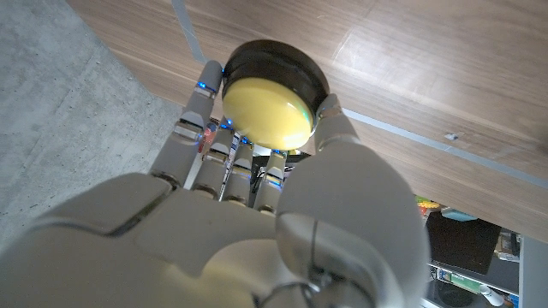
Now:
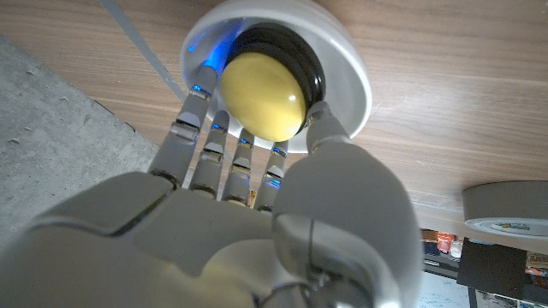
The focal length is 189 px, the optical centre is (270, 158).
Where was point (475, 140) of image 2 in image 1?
out of view
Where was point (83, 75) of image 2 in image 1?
out of view
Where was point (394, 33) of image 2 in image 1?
out of view
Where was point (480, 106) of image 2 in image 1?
out of view
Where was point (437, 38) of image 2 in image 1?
out of view
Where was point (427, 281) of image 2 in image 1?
hidden
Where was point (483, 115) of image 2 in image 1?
out of view
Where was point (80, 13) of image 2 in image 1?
out of view
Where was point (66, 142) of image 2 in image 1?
out of view
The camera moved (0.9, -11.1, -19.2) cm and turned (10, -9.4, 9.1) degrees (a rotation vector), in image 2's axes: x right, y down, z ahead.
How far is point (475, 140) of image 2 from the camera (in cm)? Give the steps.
Same point in image 1: out of view, so can't triangulate
Depth by eye ≈ 22.0 cm
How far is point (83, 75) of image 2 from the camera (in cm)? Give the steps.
Same point in image 1: out of view, so can't triangulate
Depth by eye ≈ 29.5 cm
